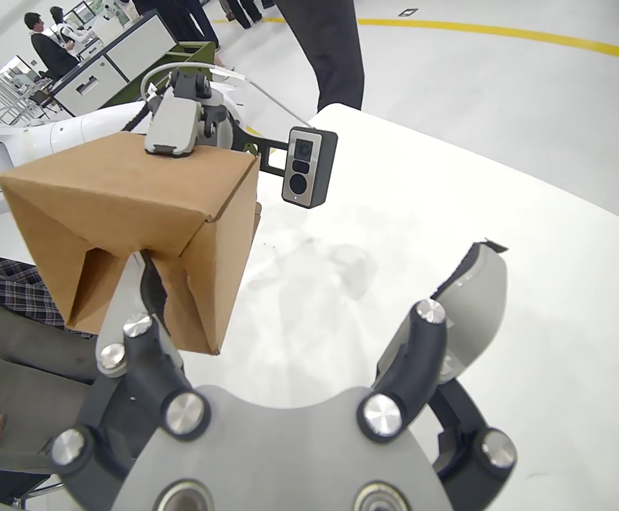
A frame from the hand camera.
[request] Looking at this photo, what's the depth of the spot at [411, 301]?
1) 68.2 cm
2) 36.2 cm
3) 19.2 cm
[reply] 2) 36.2 cm
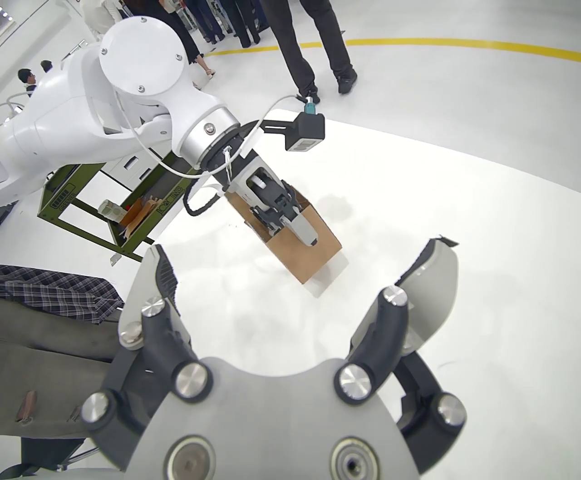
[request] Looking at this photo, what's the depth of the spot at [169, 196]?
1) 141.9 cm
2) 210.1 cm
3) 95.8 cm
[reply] 3) 95.8 cm
